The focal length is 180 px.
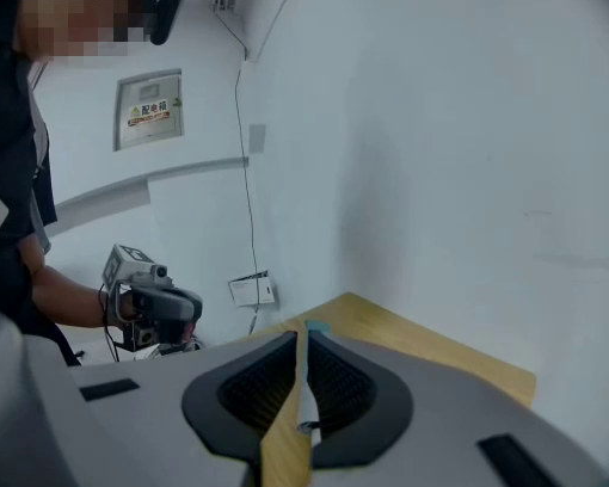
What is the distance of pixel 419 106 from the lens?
0.918 feet

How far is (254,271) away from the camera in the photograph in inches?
48.53

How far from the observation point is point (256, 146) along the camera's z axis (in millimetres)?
1058

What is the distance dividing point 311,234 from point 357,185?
35.3 cm

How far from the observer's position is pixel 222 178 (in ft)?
3.480

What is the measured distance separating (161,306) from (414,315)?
0.543 metres

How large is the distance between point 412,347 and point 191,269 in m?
1.208

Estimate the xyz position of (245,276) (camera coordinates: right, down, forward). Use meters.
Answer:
(-0.410, 0.228, 1.207)

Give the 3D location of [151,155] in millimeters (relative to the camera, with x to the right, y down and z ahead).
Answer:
(-908, -521, 816)

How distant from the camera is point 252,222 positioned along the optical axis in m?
1.186

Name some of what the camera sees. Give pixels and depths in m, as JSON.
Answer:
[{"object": "table", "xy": [434, 347], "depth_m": 0.324}]

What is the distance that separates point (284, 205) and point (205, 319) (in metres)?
0.952

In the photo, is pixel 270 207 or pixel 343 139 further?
pixel 270 207

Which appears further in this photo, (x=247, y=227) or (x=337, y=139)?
(x=247, y=227)

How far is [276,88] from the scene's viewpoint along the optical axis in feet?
2.464

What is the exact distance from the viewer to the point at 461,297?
0.302 metres

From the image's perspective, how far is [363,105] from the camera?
0.396 metres

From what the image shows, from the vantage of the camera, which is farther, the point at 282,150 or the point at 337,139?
the point at 282,150
